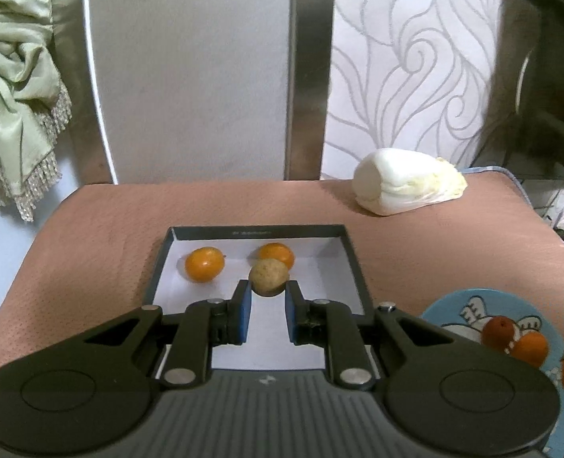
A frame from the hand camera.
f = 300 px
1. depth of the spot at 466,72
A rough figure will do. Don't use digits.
Forty-six centimetres.
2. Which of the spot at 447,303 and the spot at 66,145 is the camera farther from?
The spot at 66,145.
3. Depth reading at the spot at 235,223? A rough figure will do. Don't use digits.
Thirty-five centimetres.
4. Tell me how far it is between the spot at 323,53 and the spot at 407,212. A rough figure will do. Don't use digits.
Twenty-four centimetres.
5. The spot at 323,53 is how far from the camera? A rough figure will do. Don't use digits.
Thirty-five centimetres.
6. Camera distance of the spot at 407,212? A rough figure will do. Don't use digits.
Thirty-eight centimetres.
